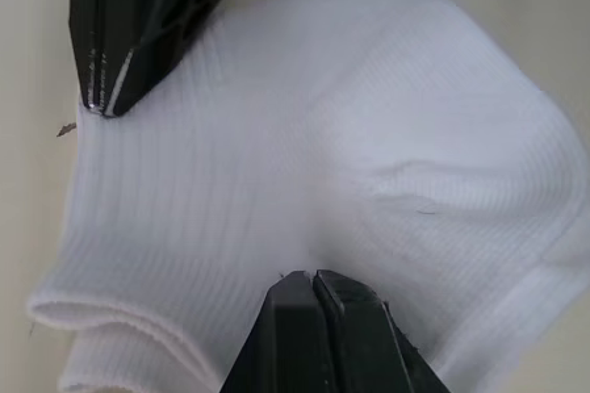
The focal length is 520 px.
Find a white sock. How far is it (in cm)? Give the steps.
Location: (343, 126)
Opposite edges: (44, 321), (573, 132)
Size in pixels = sqrt((573 - 44)^2 + (321 - 132)^2) = 562 px
Real size ≈ 10.8 cm
Distance from the camera = focal length * real size / size in pixels = 520 * 10.8 / 562 = 10.0 cm
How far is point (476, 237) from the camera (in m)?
0.091
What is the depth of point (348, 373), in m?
0.062
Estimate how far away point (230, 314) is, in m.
0.091
